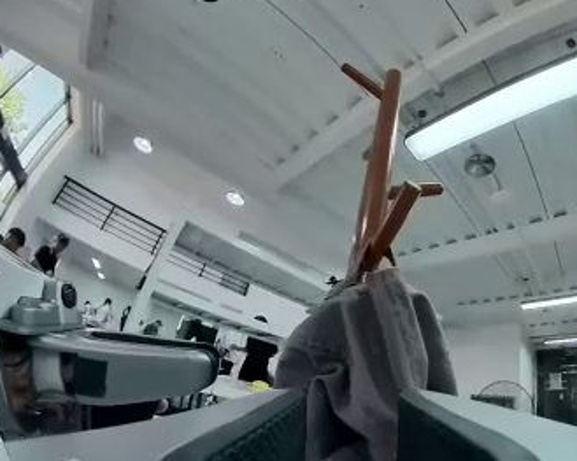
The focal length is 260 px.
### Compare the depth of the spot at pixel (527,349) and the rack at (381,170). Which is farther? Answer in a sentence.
As for the spot at pixel (527,349) and the rack at (381,170), the farther away is the spot at pixel (527,349).

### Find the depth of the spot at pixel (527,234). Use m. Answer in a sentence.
The spot at pixel (527,234) is at a depth of 2.00 m.

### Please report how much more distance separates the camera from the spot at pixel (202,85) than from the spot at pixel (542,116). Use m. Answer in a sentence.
The offset in depth of the spot at pixel (202,85) relative to the spot at pixel (542,116) is 0.86 m.

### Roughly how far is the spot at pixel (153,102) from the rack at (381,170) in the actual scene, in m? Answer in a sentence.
The distance of the spot at pixel (153,102) from the rack at (381,170) is about 2.68 m.

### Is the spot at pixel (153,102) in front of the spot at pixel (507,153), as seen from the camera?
no

